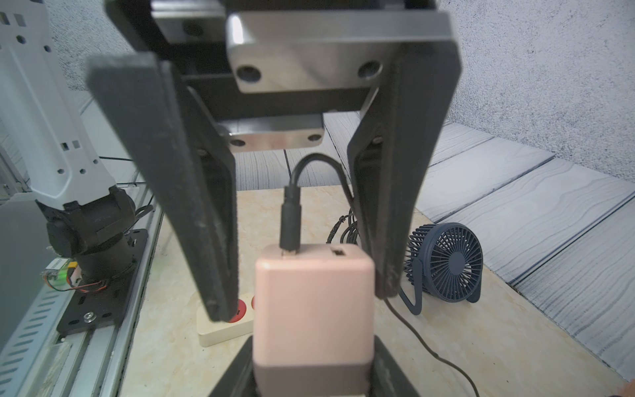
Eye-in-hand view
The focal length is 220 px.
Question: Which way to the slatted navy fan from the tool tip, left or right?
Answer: right

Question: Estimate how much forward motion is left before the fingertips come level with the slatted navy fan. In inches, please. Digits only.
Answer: 9.3

